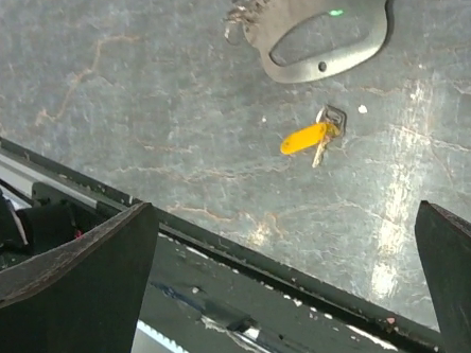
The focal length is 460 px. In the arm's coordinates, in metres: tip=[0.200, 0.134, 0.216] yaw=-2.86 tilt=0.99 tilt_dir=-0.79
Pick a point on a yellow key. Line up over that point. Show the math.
Yellow key: at (310, 136)
Spot straight below the gripper: (462, 168)
Gap right in the picture ≈ -0.119 m
Gap up in the picture ≈ 0.023 m
Picture right, in the arm's axes = (cos(yaw), sin(yaw)) = (cos(-2.86), sin(-2.86)) = (-0.961, -0.278)
Picture up, in the arm's axes = (-sin(yaw), cos(yaw)) = (0.278, -0.961)
Move = gap right * picture right + gap up * picture up = -0.119 * (-0.961, -0.278) + 0.023 * (0.278, -0.961) = (0.121, 0.011) m
Goal = tip + move = (0.200, 0.134) + (0.121, 0.011) = (0.321, 0.145) m
Distance to move = sqrt(0.121^2 + 0.011^2) = 0.121 m
Already lined up (within 0.02 m)? 0.121 >= 0.02, so no
